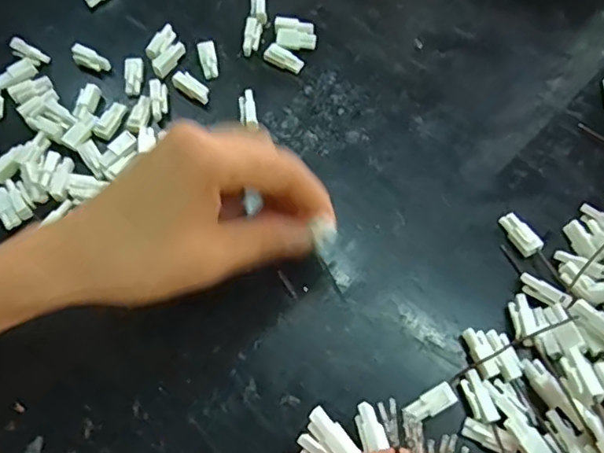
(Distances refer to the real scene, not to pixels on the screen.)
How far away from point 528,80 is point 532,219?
0.323 feet

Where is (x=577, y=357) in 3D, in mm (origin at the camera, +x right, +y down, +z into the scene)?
(128, 61, 265)

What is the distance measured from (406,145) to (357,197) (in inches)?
1.84

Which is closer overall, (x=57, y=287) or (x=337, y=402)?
(x=57, y=287)

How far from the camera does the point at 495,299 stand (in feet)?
0.982

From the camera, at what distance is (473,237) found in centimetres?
31.4

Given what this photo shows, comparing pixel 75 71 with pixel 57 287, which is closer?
pixel 57 287

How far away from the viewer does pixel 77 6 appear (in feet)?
1.297

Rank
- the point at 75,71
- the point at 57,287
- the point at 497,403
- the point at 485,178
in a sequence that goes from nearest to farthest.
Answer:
1. the point at 57,287
2. the point at 497,403
3. the point at 485,178
4. the point at 75,71

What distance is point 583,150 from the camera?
338mm

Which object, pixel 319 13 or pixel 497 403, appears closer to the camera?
pixel 497 403

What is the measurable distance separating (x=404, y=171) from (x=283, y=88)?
9.5 cm

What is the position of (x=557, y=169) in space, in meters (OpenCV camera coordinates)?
(0.149, -0.033, 0.333)

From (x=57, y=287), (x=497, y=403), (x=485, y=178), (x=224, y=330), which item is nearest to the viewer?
(x=57, y=287)

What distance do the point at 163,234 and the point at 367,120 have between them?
170mm

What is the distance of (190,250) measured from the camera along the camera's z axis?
0.236m

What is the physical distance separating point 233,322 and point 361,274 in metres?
0.073

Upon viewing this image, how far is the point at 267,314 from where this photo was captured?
30.0 cm

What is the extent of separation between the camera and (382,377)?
284 mm

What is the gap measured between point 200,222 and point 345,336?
10.5 centimetres

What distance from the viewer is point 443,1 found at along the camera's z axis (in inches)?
15.61

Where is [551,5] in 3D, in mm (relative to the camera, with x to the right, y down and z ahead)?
(170, -150, 389)

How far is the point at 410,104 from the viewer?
355 millimetres
